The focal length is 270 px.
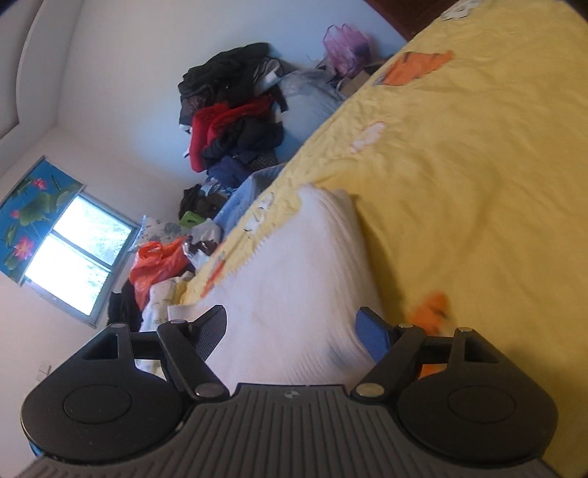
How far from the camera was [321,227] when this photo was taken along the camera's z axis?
0.848 ft

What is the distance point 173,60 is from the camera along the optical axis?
5.481 feet

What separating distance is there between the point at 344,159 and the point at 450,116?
0.548 feet

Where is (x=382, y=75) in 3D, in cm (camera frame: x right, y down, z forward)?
(16.1, -30.0, 39.5)

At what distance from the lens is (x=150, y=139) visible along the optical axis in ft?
7.299

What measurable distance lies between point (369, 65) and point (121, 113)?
7.162ft

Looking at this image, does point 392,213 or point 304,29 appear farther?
point 304,29

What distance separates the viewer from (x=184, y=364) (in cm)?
6.5

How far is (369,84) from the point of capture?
0.417m

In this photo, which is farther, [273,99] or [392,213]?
[273,99]

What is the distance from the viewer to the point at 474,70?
195mm

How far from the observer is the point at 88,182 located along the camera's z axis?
216.7cm

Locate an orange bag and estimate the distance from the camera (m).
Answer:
(158,264), 0.995 m

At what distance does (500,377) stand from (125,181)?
10.094 feet

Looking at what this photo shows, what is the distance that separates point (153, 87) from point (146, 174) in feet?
3.257

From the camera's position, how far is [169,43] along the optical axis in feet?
5.119

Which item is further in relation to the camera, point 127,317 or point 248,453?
point 127,317

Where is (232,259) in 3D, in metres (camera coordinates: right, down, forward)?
(-0.120, 0.029, 0.560)

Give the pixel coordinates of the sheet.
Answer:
(459, 184)

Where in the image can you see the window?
(77, 257)
